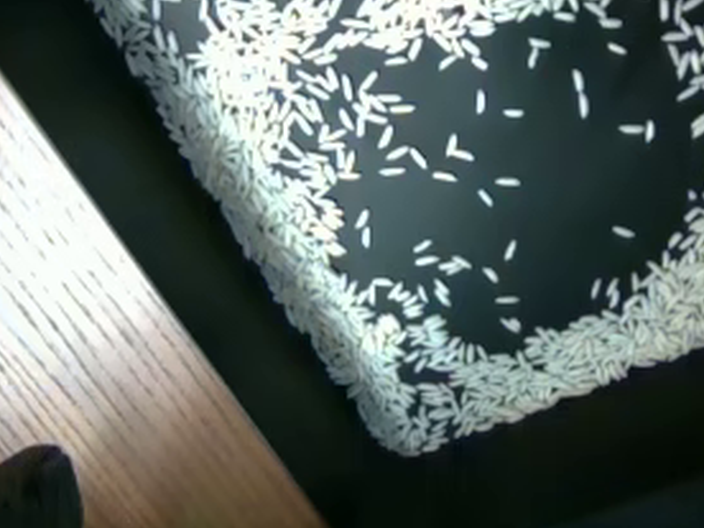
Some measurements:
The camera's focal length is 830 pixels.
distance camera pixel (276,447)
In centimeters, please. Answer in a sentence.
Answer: Pixel (276,447) appears at a camera distance of 23.8 cm.
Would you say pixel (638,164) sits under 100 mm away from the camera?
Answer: no
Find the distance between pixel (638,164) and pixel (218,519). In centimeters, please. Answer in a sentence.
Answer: Measured point to point, pixel (638,164) and pixel (218,519) are 18.8 cm apart.
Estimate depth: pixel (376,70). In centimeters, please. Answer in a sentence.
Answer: The z-distance from the camera to pixel (376,70) is 21.3 cm.
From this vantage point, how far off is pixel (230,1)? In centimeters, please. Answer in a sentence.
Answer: Seen from the camera, pixel (230,1) lies at a depth of 20.8 cm.
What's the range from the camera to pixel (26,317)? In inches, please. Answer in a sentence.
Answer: Looking through the camera, pixel (26,317) is about 10.6 in away.
